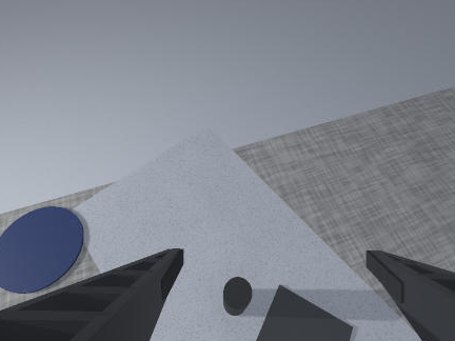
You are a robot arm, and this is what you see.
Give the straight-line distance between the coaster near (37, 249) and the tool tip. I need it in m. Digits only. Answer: 0.342
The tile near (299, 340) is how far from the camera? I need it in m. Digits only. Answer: 0.297
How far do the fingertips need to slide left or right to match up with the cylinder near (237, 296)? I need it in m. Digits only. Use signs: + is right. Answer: -0.020
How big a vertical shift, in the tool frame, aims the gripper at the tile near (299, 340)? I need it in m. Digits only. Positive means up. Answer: -0.161
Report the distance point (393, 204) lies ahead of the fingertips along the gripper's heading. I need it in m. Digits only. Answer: 0.283
